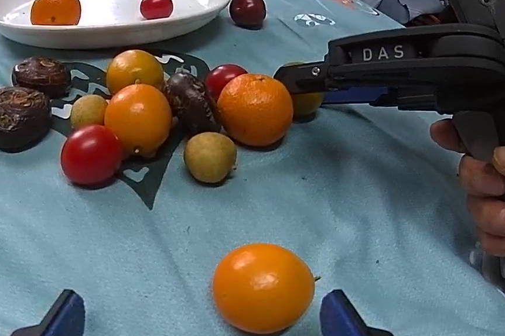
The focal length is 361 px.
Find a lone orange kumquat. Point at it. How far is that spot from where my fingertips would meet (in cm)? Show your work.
Where the fingertips would meet: at (200, 290), depth ≈ 13.1 cm
Lone orange kumquat: at (261, 287), depth ≈ 12.1 cm
Forward = object depth − fingertip depth = 12.1 − 13.1 = -1.0 cm
Right of the fingertips ≈ 2.1 cm
Down from the fingertips ≈ -0.3 cm
Distance = √(forward² + right² + down²) = √((-1.0)² + 2.1² + (-0.3)²) = 2.3 cm
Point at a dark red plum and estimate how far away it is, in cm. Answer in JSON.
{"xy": [248, 10], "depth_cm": 33.5}
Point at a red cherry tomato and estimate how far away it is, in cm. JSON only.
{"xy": [156, 5], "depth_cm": 29.7}
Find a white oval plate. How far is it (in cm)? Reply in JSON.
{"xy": [190, 19], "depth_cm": 26.2}
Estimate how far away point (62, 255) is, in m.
0.148
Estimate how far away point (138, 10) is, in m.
0.333
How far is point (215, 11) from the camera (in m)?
0.282
